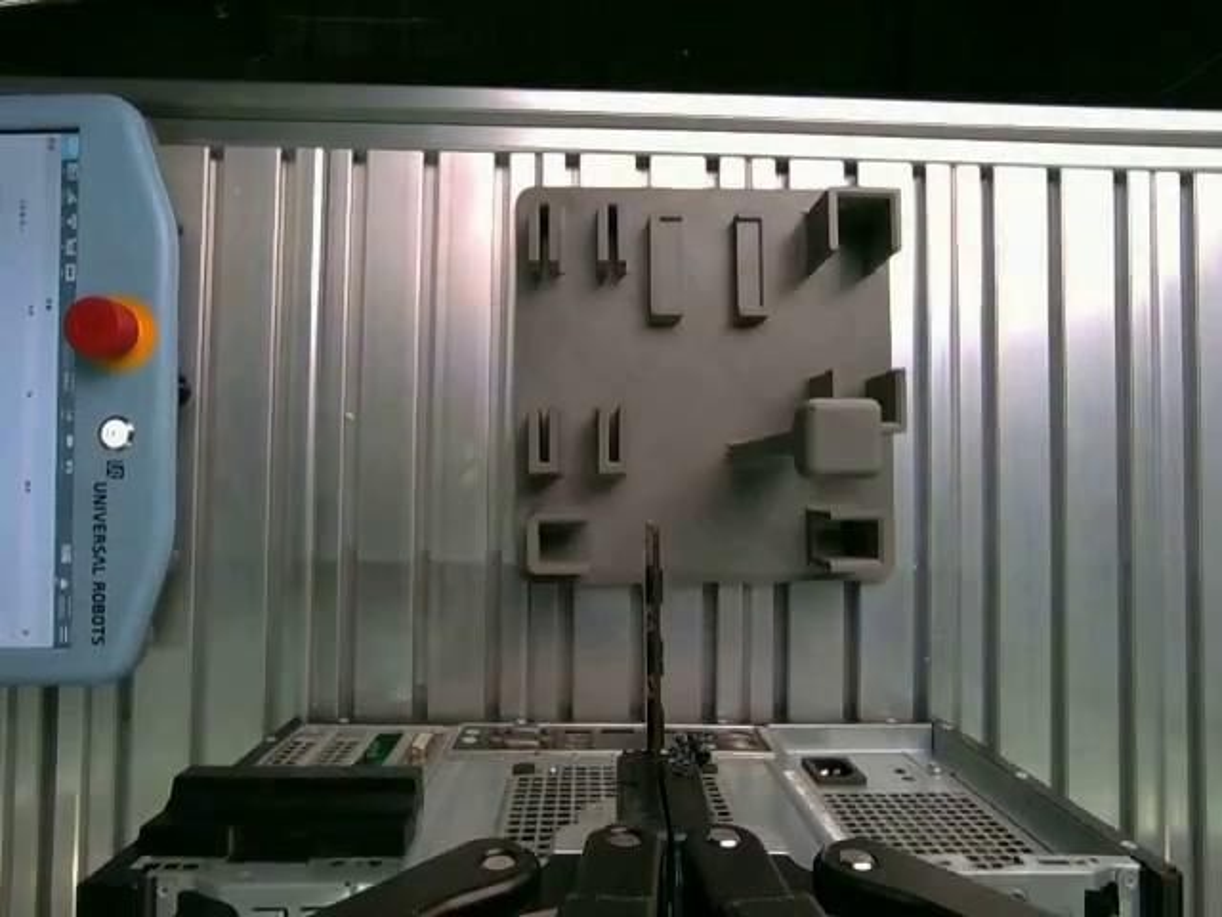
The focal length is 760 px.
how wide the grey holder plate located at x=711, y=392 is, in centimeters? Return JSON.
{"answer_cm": 20.2}
